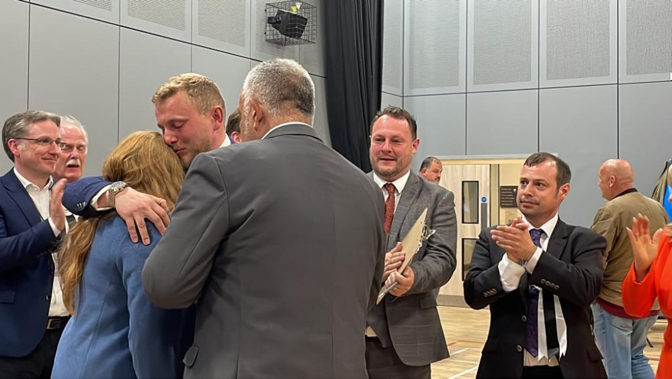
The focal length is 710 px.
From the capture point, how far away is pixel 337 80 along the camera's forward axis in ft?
31.0

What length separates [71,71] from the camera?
6.01 m

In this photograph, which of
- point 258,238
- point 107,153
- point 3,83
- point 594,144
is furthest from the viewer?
point 594,144

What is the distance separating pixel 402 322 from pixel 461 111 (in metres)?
8.47

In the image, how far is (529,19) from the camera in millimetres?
10438

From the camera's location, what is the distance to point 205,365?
171 centimetres

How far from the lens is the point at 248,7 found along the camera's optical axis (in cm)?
814

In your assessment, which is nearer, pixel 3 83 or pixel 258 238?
pixel 258 238

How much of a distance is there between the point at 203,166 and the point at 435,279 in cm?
133

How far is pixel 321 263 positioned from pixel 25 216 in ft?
5.63

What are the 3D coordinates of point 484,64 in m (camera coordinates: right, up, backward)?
(2.26, 1.89, -10.73)

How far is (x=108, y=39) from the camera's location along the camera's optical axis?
20.9ft

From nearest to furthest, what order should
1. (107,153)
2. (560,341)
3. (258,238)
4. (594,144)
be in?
1. (258,238)
2. (560,341)
3. (107,153)
4. (594,144)

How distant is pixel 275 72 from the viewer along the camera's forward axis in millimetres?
1879

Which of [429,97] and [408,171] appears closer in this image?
[408,171]

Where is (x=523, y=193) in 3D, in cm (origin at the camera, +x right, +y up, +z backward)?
(79, -2, -298)

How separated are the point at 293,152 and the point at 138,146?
478 millimetres

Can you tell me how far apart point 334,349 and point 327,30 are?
320 inches

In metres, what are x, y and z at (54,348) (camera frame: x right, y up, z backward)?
(-1.16, -0.66, -2.92)

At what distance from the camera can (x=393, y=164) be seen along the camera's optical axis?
299cm

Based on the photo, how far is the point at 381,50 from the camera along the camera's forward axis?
34.4ft

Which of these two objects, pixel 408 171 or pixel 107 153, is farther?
pixel 107 153

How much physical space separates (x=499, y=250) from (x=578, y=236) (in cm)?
32
